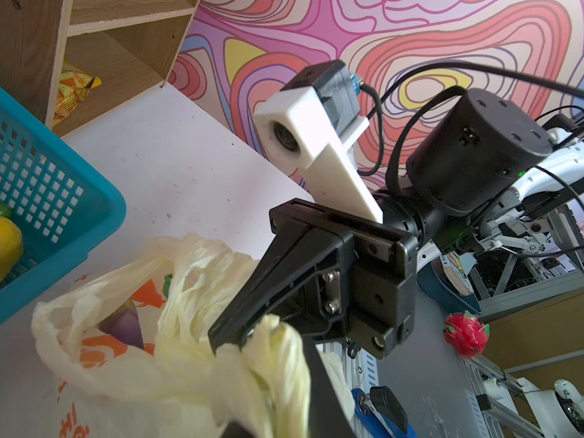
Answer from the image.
Sliding the teal basket at (69, 209) straight sideways out of the frame, which way is the longer trip, right or left?
a: right b: left
-> a
Does the teal basket at (69, 209) appear somewhere other than right of the photo's centre?
a: yes b: no
-> a
